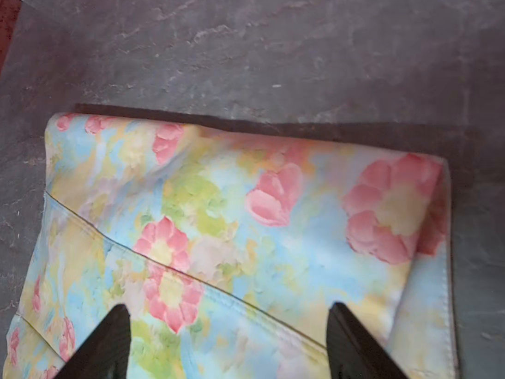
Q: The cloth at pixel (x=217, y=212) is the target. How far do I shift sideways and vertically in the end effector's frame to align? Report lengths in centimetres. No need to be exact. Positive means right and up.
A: (-1, -3)
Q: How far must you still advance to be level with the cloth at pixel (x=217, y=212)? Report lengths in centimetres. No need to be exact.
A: 9
